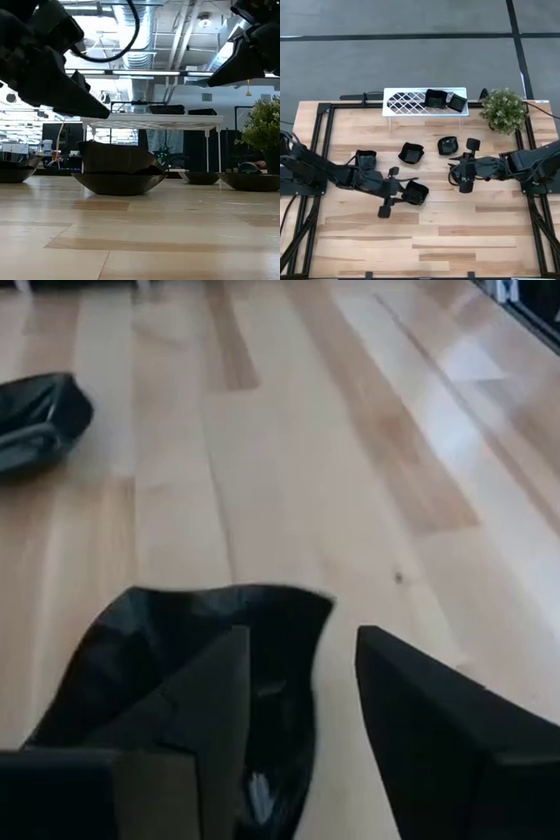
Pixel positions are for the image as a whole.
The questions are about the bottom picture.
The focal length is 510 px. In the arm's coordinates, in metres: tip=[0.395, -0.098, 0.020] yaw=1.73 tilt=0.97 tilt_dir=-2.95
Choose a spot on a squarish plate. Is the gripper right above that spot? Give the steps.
Squarish plate: pixel (149, 654)
Spot straight below the gripper: (302, 751)
Error right in the image ≈ -0.055 m
Error up in the image ≈ 0.032 m
Image right, in the arm's axes = (cos(yaw), sin(yaw)) = (cos(1.73), sin(1.73)) = (-0.159, 0.987)
Image up, in the arm's axes = (-sin(yaw), cos(yaw)) = (-0.987, -0.159)
Move = error right * image right + error up * image up = -0.055 * (-0.159, 0.987) + 0.032 * (-0.987, -0.159) = (-0.023, -0.059) m
Target = tip + move = (0.395, -0.098) + (-0.023, -0.059) = (0.372, -0.157) m
Length of the move = sqrt((-0.023)^2 + (-0.059)^2) = 0.063 m
Lined up (within 0.02 m)? 0.063 >= 0.02, so no
